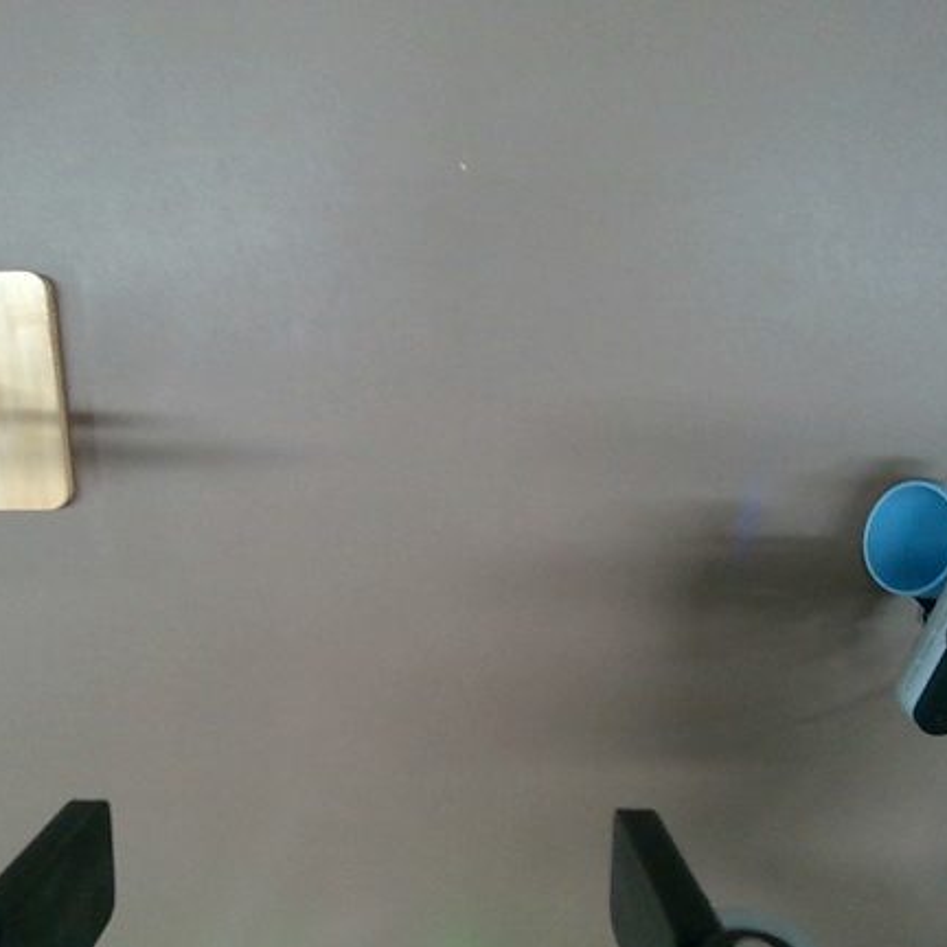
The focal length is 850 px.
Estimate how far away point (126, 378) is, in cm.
57.7
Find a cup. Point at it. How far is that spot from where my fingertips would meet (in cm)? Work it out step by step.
Where the fingertips would meet: at (363, 856), depth ≈ 16.4 cm
Cup: at (921, 538), depth ≈ 50.9 cm
Forward = object depth − fingertip depth = 50.9 − 16.4 = 34.5 cm
Right of the fingertips ≈ 31.5 cm
Down from the fingertips ≈ -6.1 cm
Straight-line distance = √(forward² + right² + down²) = √(34.5² + 31.5² + (-6.1)²) = 47.1 cm
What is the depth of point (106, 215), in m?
0.550
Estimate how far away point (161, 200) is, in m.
0.548
